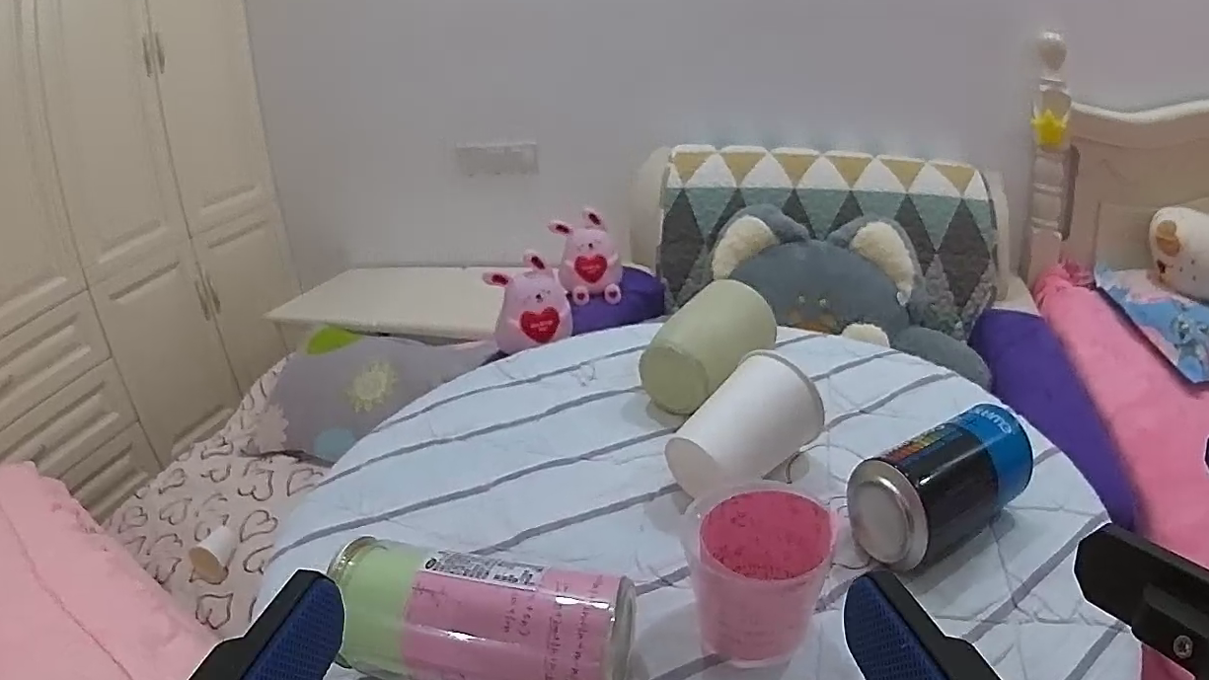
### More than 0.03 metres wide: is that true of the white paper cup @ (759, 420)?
Yes.

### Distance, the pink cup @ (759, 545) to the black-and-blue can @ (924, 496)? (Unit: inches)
My estimate is 3.6 inches.

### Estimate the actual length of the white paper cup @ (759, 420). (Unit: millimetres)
I'd guess 103 millimetres.

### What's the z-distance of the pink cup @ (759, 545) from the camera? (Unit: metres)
It's roughly 0.264 metres from the lens.

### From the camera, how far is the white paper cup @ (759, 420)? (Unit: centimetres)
Close to 35.2 centimetres.

